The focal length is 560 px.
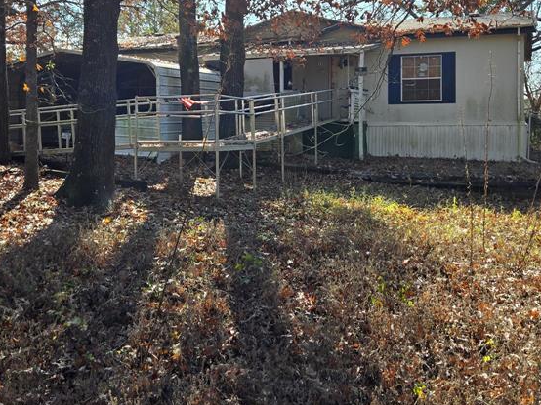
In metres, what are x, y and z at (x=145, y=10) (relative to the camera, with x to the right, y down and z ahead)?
(-2.64, -4.08, 11.54)

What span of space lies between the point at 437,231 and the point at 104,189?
445 cm

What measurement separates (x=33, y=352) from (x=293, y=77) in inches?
600

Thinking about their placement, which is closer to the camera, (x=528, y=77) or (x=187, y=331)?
(x=187, y=331)

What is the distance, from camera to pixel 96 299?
488 cm

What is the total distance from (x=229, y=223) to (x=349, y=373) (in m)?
3.76

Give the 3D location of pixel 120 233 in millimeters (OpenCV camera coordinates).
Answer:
(-1694, 333, 6468)

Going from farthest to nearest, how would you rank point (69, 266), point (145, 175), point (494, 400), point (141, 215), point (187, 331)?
1. point (145, 175)
2. point (141, 215)
3. point (69, 266)
4. point (187, 331)
5. point (494, 400)

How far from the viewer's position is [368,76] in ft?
55.7

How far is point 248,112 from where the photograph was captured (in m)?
9.91

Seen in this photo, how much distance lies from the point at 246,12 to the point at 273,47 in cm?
375

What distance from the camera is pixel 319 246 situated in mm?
6315

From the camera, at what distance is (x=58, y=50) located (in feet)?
41.0

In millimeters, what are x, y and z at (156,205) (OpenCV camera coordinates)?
(-1669, 20, 8342)

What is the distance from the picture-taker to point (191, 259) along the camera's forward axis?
18.8ft

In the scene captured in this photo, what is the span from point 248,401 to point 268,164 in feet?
36.9

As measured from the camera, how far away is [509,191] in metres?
12.7

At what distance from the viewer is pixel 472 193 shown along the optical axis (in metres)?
12.2

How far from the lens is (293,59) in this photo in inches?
571

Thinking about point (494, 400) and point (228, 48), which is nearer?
point (494, 400)

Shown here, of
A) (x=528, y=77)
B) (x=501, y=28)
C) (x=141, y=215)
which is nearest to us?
(x=141, y=215)

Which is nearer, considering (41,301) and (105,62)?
(41,301)

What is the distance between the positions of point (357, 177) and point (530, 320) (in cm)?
900
